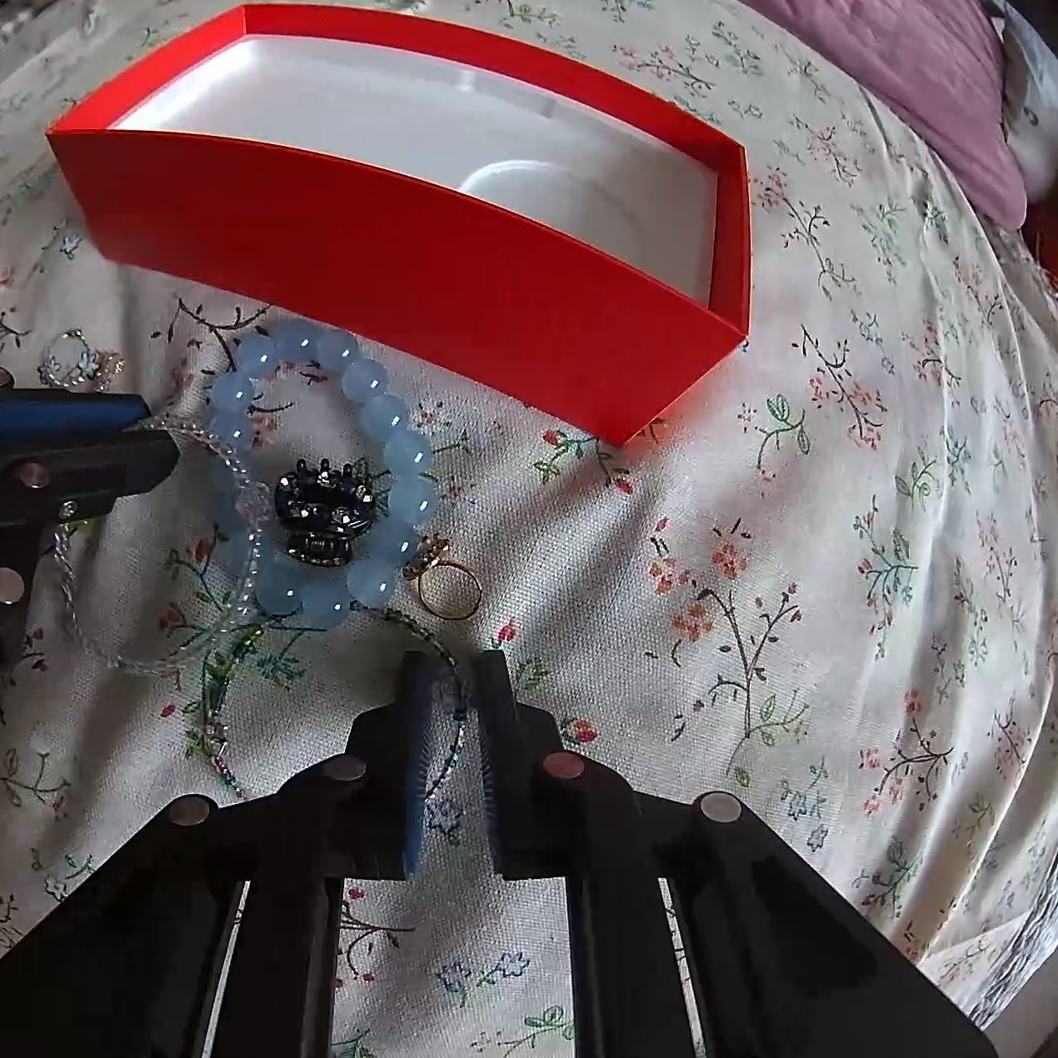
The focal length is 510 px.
Would a 50 mm gap between the fingers be wide enough for the black charm?
(A) No
(B) Yes
-> B
Which vertical direction in the image is the red box seen at <409, 262> from the black charm? Choose up or down.
(A) down
(B) up
-> B
Does the black charm need to be pushed right or left to be horizontally centred in the photo?
(A) right
(B) left
-> A
